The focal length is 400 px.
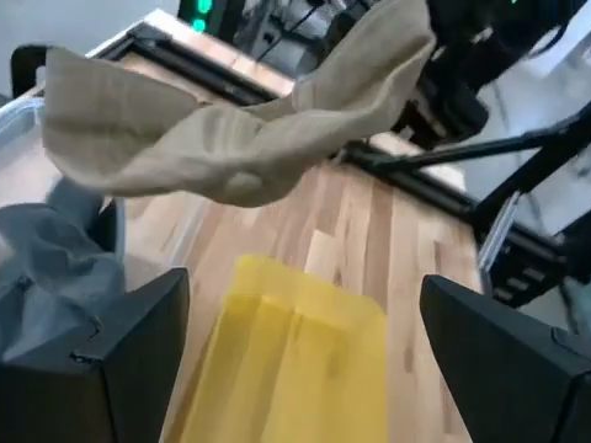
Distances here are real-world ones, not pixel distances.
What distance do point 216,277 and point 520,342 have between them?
1.456 feet

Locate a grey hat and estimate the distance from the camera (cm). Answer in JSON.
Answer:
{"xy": [54, 246], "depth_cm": 25.1}

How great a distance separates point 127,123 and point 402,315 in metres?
0.485

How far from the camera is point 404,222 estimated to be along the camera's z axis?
735 mm

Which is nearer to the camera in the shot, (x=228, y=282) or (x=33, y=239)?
(x=33, y=239)

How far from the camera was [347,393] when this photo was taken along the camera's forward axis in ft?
1.530

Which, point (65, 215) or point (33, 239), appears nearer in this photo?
point (33, 239)

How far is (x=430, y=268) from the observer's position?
2.230 ft

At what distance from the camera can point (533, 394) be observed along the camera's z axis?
0.226 ft

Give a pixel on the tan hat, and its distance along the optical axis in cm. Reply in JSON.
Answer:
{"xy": [233, 135], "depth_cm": 18.0}

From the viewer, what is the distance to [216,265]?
1.648 feet

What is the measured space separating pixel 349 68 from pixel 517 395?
0.617 ft

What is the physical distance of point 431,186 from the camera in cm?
82.7

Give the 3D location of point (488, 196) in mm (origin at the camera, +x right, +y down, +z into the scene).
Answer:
(375, -49, 785)

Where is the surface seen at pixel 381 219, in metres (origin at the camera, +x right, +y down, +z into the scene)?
(0.150, -0.003, 0.709)

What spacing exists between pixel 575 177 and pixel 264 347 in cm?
390.4

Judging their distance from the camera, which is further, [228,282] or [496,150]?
[496,150]

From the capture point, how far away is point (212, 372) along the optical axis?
41.7cm

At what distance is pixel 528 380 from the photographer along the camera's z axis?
70 millimetres
